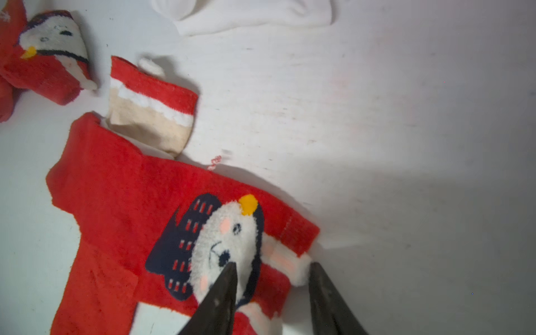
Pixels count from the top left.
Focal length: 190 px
1. Is the red penguin sock at column 62, row 77 beyond a 10 in straight-line reach from the fingertips of the gripper?
A) No B) Yes
A) No
2. Choose down or up: on screen, which way is the white sock at column 218, row 15 from the red penguin sock at column 62, row 77?
A) down B) up
B) up
3. Assume the gripper stays where it is. Does the white sock at column 218, row 15 need to move right to align with it?
A) Yes B) No
A) Yes
